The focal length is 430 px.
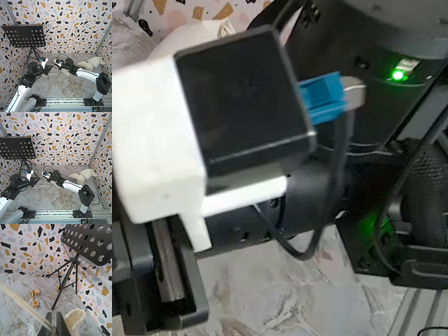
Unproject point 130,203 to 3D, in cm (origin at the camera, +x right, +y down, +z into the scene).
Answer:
(-3.7, 0.9, 10.3)

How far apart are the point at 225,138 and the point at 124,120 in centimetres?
2.4

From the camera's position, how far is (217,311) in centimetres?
54.2

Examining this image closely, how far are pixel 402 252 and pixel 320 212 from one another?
0.142 feet

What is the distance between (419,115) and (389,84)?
0.97 inches

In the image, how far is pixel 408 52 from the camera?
177mm

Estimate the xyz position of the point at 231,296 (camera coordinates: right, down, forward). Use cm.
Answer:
(-6.5, 15.4, 57.2)

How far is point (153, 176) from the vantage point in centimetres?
9.9

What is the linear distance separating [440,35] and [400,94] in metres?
0.022

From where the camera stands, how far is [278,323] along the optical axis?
1.954 ft

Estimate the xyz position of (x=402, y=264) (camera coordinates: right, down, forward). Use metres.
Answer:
(0.051, 0.042, 0.237)

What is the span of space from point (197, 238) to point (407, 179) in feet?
0.354

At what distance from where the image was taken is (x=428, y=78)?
187 millimetres

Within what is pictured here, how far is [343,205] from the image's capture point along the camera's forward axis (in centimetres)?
23.7

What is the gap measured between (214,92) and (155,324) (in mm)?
123

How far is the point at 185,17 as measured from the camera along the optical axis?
885mm

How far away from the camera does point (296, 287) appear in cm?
65.9

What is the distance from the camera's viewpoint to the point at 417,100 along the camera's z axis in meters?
0.195

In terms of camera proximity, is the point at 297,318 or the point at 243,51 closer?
the point at 243,51
